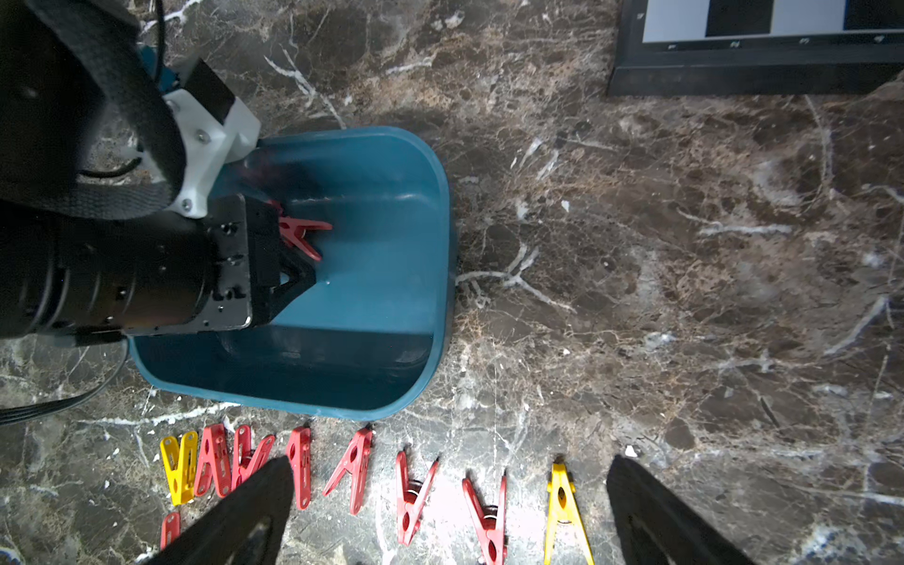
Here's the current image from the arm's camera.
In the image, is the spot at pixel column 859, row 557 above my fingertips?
No.
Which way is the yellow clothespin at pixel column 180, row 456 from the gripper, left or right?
From the hand's current position, the yellow clothespin at pixel column 180, row 456 is to the left.
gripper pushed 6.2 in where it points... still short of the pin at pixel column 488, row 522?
No
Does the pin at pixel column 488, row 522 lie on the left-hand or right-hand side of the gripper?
To reach the pin at pixel column 488, row 522, the hand has to go right.
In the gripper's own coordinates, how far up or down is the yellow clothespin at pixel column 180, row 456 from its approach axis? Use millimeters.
The gripper's vertical error to the yellow clothespin at pixel column 180, row 456, expressed in its own frame, is 158 mm down.
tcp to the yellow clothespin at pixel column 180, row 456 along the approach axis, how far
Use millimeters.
Along the gripper's pointing direction, the yellow clothespin at pixel column 180, row 456 lies ahead of the fingertips by 124 mm.
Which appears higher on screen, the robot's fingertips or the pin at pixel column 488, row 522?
The robot's fingertips are higher in the frame.
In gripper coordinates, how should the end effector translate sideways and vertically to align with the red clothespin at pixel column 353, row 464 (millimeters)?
The in-plane displacement from the gripper axis to the red clothespin at pixel column 353, row 464 amounts to 71 mm to the left and 125 mm down.
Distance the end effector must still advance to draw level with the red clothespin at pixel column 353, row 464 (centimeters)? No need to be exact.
For the fingertips to be even with the red clothespin at pixel column 353, row 464, the arm must advance 9 cm.
